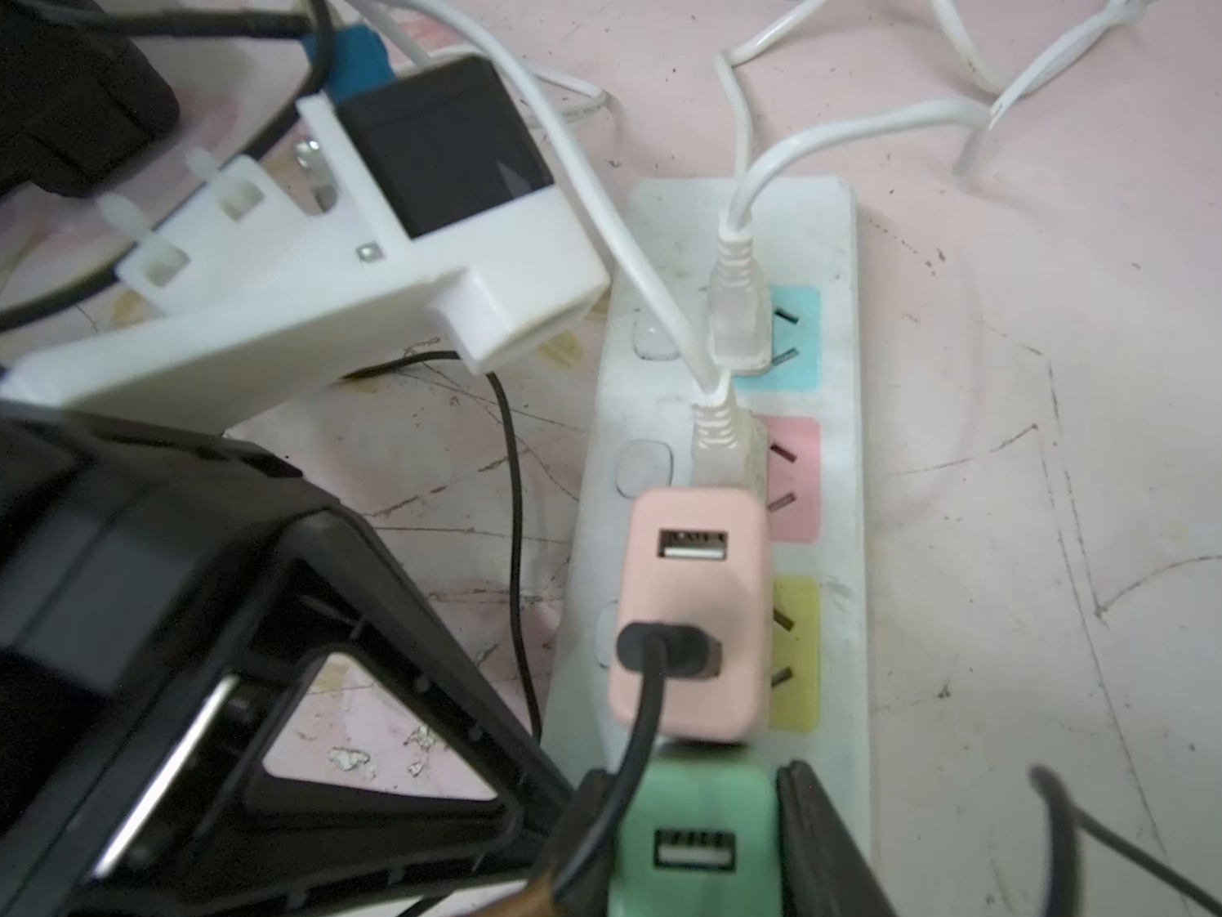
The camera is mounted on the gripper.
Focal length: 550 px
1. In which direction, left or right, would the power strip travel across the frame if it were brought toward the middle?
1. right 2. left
2.
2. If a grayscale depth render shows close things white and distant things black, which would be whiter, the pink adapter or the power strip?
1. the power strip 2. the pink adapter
2.
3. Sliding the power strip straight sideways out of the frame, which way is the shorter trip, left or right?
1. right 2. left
1.
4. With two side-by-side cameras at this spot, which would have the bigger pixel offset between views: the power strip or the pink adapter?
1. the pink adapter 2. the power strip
1.
